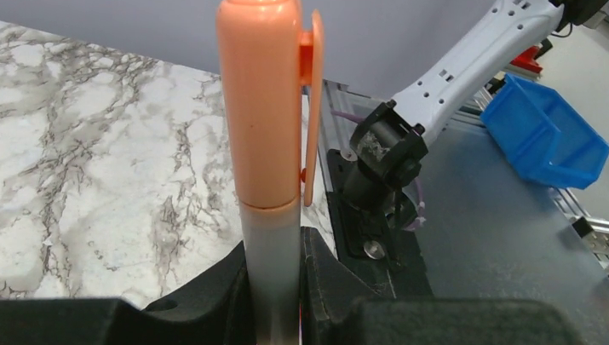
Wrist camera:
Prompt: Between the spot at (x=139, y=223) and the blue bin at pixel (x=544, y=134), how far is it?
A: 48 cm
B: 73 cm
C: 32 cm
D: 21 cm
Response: B

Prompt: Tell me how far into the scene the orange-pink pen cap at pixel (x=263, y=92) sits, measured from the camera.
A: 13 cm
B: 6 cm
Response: B

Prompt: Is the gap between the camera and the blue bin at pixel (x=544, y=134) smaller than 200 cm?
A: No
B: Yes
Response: B

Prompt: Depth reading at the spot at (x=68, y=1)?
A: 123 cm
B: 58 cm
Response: B

